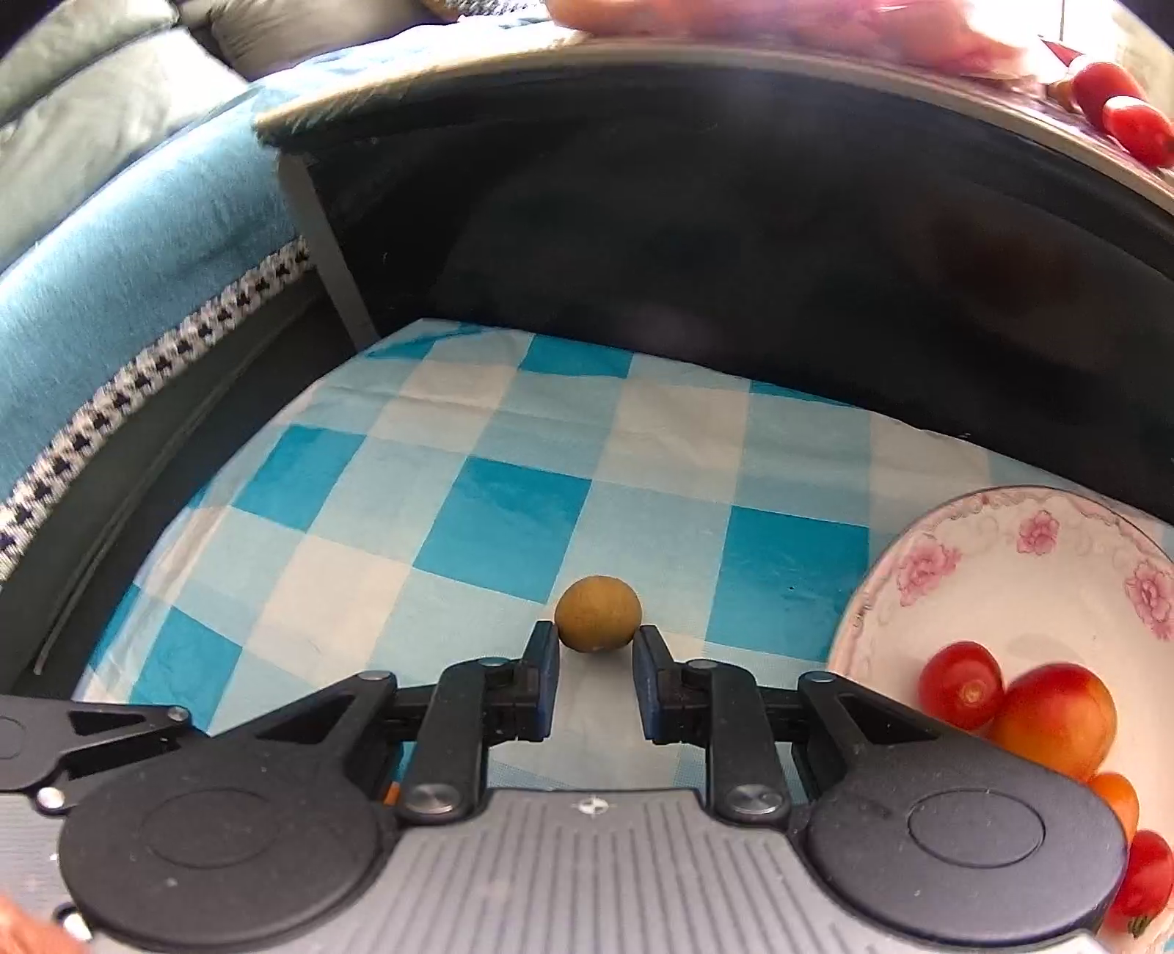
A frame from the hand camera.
The direct distance between the yellow fruit near column 596, row 614 and the flowered plate near column 1037, row 574 works out to 0.162 meters.
Relative to the camera, the flowered plate near column 1037, row 574 sits at a depth of 0.151 meters.
The camera sees the yellow fruit near column 596, row 614 at a depth of 0.146 meters.
The estimated width of the yellow fruit near column 596, row 614 is 0.024 meters.
